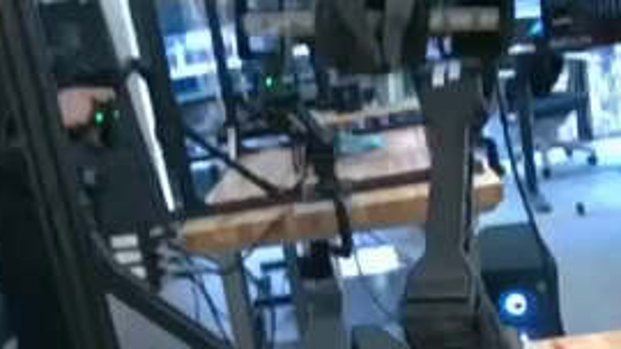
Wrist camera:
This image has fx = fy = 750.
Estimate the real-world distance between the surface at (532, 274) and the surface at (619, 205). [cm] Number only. 209.2
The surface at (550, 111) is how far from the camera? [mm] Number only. 4743
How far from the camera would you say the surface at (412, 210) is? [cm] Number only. 167.3
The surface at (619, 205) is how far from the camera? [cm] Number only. 401.4
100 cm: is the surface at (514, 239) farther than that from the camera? yes
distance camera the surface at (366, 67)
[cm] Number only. 48.5
